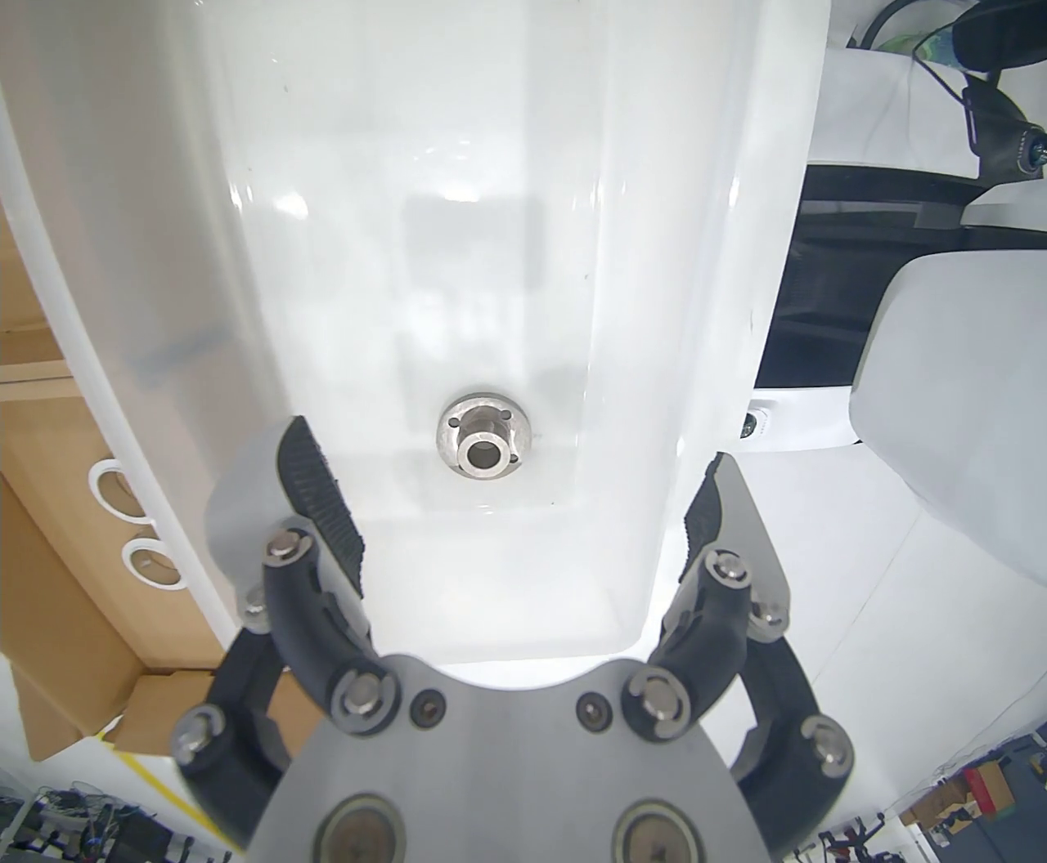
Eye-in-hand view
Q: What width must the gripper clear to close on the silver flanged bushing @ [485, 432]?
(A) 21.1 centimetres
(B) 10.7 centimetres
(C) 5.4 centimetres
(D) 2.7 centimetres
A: C
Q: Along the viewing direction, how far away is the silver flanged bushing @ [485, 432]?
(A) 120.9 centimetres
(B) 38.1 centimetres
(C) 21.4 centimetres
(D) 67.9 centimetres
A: C
